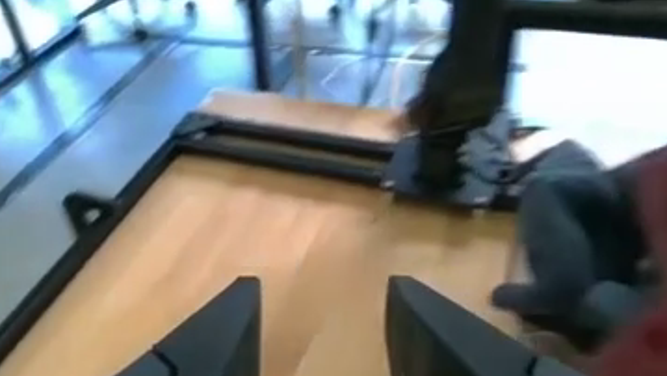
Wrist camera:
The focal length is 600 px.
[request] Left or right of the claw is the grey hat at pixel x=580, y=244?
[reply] right
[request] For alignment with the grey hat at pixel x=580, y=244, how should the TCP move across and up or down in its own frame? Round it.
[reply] right by 9 in; down by 5 in
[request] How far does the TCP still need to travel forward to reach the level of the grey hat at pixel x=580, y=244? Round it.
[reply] 12 in
